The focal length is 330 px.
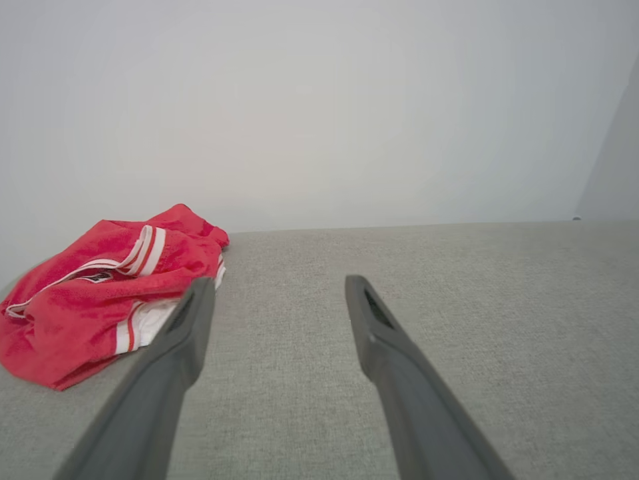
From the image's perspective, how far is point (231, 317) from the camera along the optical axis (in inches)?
11.66

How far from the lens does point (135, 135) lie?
0.472m

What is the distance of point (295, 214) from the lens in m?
0.585

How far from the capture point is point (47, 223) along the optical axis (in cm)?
51.9

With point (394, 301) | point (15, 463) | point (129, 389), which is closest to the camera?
point (129, 389)

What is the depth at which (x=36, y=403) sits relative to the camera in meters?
0.221

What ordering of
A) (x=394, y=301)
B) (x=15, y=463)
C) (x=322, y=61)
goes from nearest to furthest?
1. (x=15, y=463)
2. (x=394, y=301)
3. (x=322, y=61)

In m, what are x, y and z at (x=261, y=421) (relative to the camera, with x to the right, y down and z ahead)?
(-0.038, 0.120, 0.215)

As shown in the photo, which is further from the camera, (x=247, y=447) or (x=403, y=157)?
(x=403, y=157)

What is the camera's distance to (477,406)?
0.229 m

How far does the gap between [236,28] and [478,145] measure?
0.433 meters

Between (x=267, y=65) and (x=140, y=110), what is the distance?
7.91 inches

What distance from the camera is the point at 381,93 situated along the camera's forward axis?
19.95 inches

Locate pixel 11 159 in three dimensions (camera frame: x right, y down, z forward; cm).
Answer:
(-49.1, -12.8, 45.6)

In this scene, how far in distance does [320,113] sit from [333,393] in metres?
0.409

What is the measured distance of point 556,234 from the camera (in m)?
0.428

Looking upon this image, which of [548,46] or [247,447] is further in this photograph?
[548,46]

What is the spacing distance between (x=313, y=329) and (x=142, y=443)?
0.758 ft

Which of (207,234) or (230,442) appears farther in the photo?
(207,234)

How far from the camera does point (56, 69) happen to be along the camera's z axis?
0.405 meters

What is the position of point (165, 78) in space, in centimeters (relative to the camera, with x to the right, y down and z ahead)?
(-22.1, -23.3, 43.8)

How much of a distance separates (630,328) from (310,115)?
0.441 m

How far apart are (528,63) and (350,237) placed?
16.20 inches
